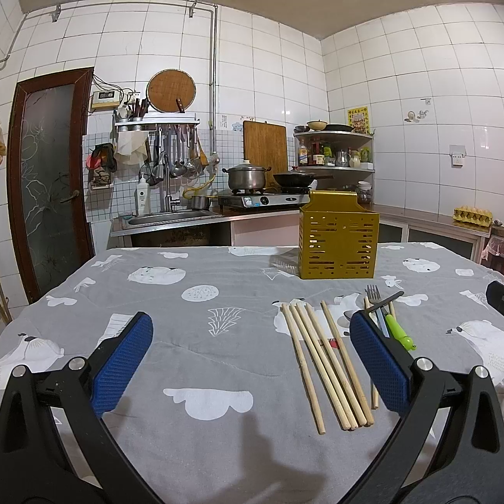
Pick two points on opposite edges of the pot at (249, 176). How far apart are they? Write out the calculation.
True span ≈ 24.1 cm
Edge pixels: (228, 175), (265, 175)
Apparent span = 265 − 228 = 37 px
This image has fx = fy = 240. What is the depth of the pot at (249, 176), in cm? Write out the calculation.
Depth = focal length × true span ÷ apparent span = 240 × 24.1 ÷ 37 = 156.3 cm
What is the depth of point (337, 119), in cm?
216.5
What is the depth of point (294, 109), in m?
2.010
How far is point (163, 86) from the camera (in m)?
1.370
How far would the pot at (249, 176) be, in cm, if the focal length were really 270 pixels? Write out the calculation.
Depth = focal length × true span ÷ apparent span = 270 × 24.1 ÷ 37 = 175.9 cm
